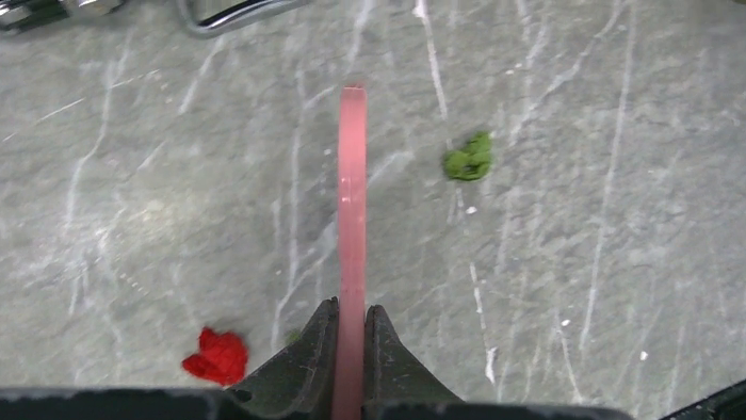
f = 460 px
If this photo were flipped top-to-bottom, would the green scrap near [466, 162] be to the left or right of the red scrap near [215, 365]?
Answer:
right
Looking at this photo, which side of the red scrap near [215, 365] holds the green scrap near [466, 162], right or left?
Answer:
right
